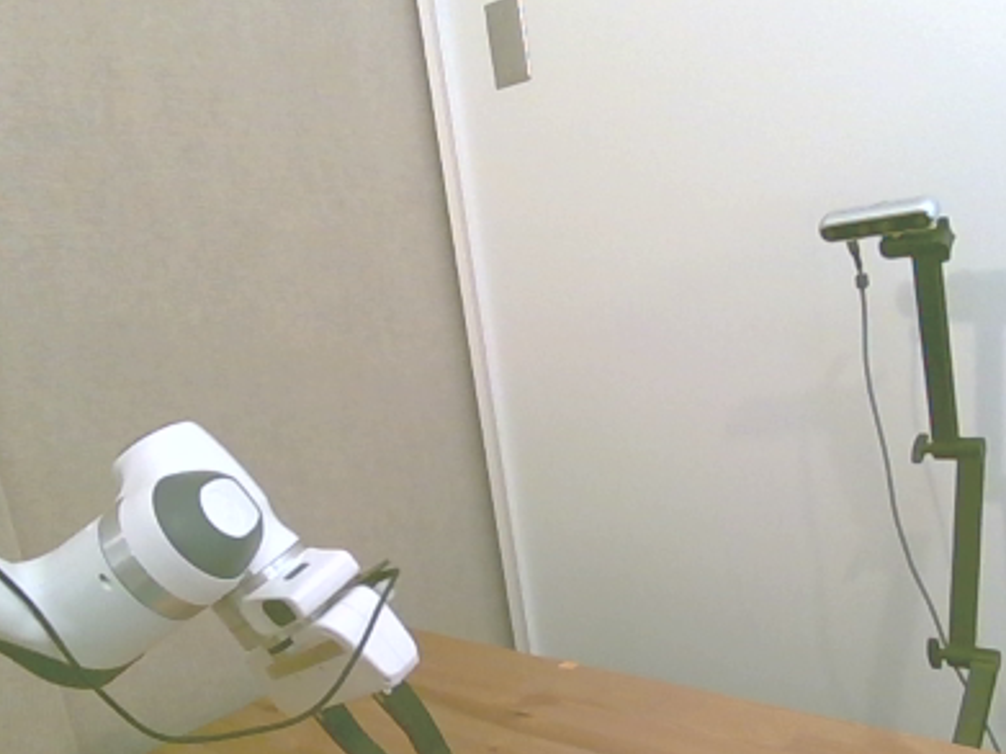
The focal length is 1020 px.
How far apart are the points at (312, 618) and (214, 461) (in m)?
0.145
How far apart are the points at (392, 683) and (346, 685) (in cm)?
3.9
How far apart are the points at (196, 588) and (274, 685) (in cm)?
21.0
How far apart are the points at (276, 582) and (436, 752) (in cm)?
18.4
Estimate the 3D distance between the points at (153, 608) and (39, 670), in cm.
8.9
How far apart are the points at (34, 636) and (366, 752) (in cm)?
29.4
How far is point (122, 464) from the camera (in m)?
0.755
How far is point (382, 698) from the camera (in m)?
0.791
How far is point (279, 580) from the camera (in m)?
0.775
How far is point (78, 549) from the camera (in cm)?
69.2
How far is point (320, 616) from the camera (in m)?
0.746
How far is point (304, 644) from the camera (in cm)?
80.4
